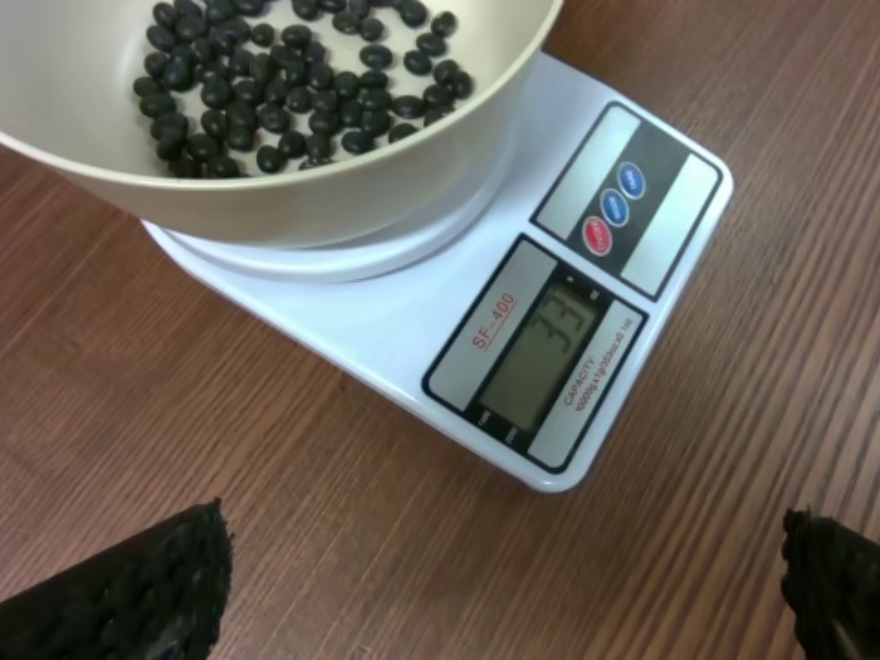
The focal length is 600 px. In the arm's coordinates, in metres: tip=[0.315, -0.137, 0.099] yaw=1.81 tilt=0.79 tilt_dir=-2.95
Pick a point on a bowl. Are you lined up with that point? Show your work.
Bowl: at (35, 57)
Where the gripper would land if it went straight down: (499, 541)
Offset right in the image ≈ -0.138 m
Offset up in the image ≈ 0.128 m
Image right, in the arm's axes = (cos(yaw), sin(yaw)) = (cos(1.81), sin(1.81)) = (-0.237, 0.972)
Image up, in the arm's axes = (-sin(yaw), cos(yaw)) = (-0.972, -0.237)
Move = offset right × image right + offset up × image up = -0.138 × (-0.237, 0.972) + 0.128 × (-0.972, -0.237) = (-0.092, -0.164) m
Target = tip + move = (0.315, -0.137) + (-0.092, -0.164) = (0.223, -0.301) m
Length of the move = √((-0.092)² + (-0.164)²) = 0.188 m
Lined up (within 0.02 m)? 0.188 ≥ 0.02, so no
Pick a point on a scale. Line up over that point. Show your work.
Scale: at (488, 310)
Where the gripper would land if it went straight down: (499, 541)
Offset right in the image ≈ -0.006 m
Offset up in the image ≈ 0.076 m
Image right, in the arm's axes = (cos(yaw), sin(yaw)) = (cos(1.81), sin(1.81)) = (-0.237, 0.972)
Image up, in the arm's axes = (-sin(yaw), cos(yaw)) = (-0.972, -0.237)
Move = offset right × image right + offset up × image up = -0.006 × (-0.237, 0.972) + 0.076 × (-0.972, -0.237) = (-0.072, -0.024) m
Target = tip + move = (0.315, -0.137) + (-0.072, -0.024) = (0.243, -0.161) m
Length of the move = √((-0.072)² + (-0.024)²) = 0.076 m
Lined up before moving (within 0.02 m)? 0.076 ≥ 0.02, so no
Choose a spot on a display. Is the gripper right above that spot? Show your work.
Display: at (525, 384)
Where the gripper would land if it went straight down: (499, 541)
Offset right in the image ≈ 0.007 m
Offset up in the image ≈ 0.051 m
Image right, in the arm's axes = (cos(yaw), sin(yaw)) = (cos(1.81), sin(1.81)) = (-0.237, 0.972)
Image up, in the arm's axes = (-sin(yaw), cos(yaw)) = (-0.972, -0.237)
Move = offset right × image right + offset up × image up = 0.007 × (-0.237, 0.972) + 0.051 × (-0.972, -0.237) = (-0.051, -0.005) m
Target = tip + move = (0.315, -0.137) + (-0.051, -0.005) = (0.264, -0.142) m
Length of the move = √((-0.051)² + (-0.005)²) = 0.051 m
Lined up (within 0.02 m)? 0.051 ≥ 0.02, so no
